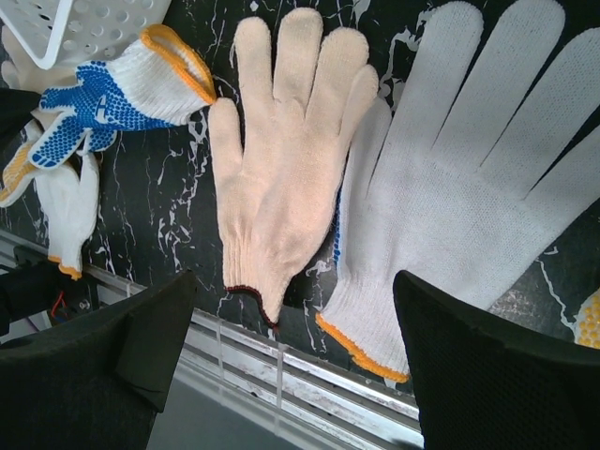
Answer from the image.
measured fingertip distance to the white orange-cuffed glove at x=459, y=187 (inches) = 4.5
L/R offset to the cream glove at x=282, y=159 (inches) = 0.4 left
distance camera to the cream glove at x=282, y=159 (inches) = 10.2
